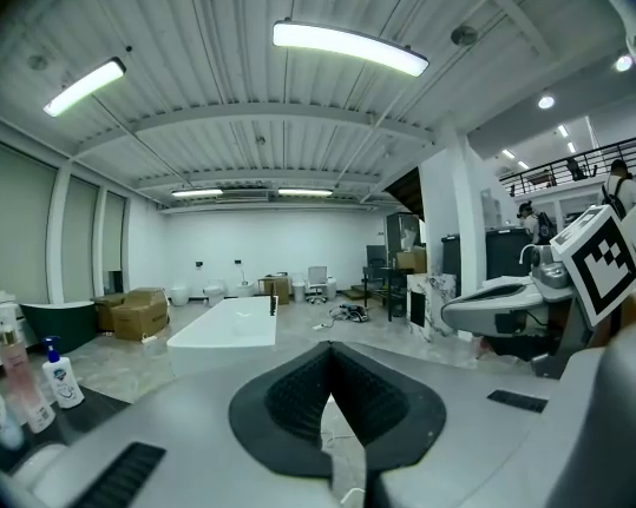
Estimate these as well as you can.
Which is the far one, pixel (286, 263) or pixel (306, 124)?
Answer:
pixel (286, 263)
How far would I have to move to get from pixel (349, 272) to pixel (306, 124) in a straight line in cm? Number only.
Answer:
410
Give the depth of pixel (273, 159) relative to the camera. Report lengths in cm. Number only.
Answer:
309
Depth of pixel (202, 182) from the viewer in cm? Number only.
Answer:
325
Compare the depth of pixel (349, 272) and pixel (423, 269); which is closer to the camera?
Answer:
pixel (423, 269)
